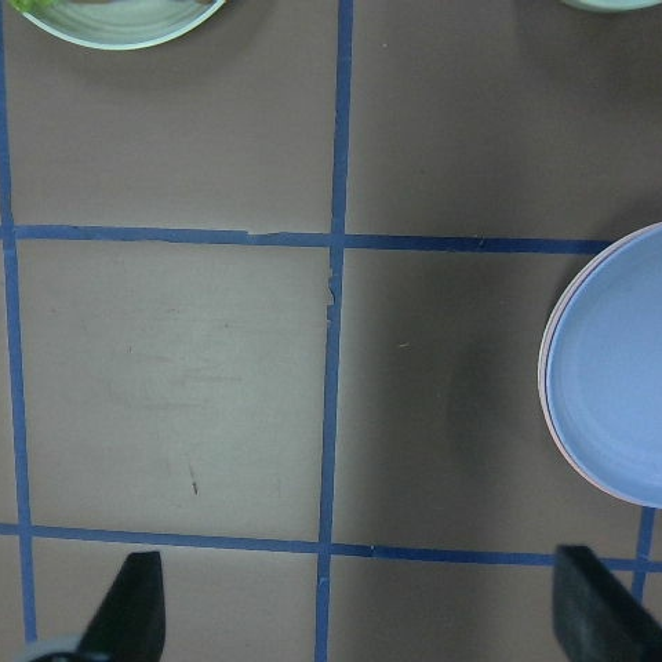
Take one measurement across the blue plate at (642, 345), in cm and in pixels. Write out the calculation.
Physical size ~ 19.1 cm
Edges: (641, 232), (641, 504)
Size in pixels = 504 - 232 = 272 px
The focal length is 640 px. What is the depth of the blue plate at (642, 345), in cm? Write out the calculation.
Depth = focal length * physical size / size in pixels = 640 * 19.1 / 272 = 44.9 cm
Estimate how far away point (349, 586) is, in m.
0.508
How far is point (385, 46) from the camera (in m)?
0.432
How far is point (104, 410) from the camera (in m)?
0.493
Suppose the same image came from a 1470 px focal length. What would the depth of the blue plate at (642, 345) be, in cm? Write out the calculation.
Depth = focal length * physical size / size in pixels = 1470 * 19.1 / 272 = 103.2 cm
